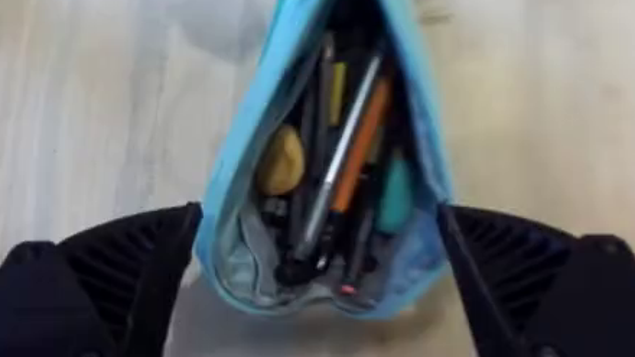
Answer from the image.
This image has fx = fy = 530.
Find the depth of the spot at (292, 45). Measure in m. around 0.247m
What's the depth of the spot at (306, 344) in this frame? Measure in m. around 0.313m
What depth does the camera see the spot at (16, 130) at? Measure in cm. around 33.5cm
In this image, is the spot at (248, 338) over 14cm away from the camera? yes
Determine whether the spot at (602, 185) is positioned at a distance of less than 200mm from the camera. no
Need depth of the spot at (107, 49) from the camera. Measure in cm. around 34.3cm
